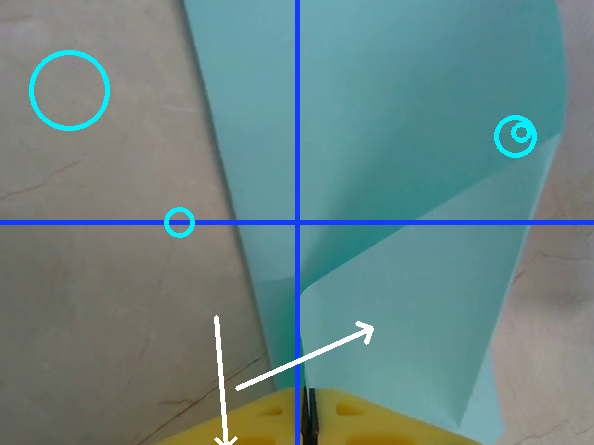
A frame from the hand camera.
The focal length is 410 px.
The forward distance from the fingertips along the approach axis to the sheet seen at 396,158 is seven centimetres.
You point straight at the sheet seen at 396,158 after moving three centimetres to the right and four centimetres up.
